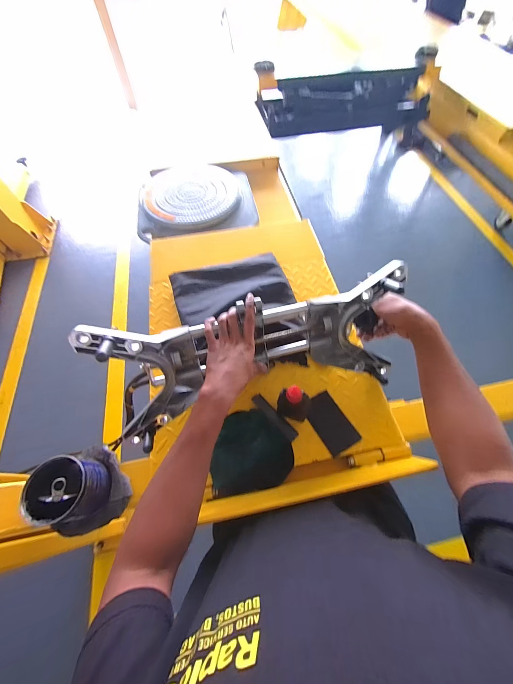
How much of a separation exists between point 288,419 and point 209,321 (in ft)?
0.81

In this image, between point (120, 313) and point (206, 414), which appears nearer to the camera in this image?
point (206, 414)

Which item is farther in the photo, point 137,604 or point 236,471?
point 236,471

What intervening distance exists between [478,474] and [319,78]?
180.8 centimetres

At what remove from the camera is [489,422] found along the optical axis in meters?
0.37

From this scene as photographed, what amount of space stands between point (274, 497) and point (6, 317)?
260.9 cm

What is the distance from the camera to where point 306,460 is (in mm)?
508

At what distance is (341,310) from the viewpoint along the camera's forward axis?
1.699 feet

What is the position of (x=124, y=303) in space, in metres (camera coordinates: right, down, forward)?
(-0.990, -0.285, 1.989)

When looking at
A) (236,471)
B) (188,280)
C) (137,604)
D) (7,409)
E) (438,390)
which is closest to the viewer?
(137,604)

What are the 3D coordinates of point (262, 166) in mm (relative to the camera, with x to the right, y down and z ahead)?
(22, -690, 1046)

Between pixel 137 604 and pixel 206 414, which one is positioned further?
pixel 206 414

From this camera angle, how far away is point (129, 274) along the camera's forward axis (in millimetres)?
2111

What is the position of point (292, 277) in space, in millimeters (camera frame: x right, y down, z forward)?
(99, -174, 721)

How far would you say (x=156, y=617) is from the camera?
0.892ft

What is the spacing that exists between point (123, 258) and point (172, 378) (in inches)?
80.56

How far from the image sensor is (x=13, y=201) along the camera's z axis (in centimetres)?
196.9

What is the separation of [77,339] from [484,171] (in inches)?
69.78

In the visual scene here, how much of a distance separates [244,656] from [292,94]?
1.88 metres

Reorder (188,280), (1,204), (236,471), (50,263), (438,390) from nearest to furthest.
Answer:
1. (438,390)
2. (236,471)
3. (188,280)
4. (1,204)
5. (50,263)

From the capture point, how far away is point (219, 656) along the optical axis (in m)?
0.20

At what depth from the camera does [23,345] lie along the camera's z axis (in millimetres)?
1832

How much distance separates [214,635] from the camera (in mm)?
224
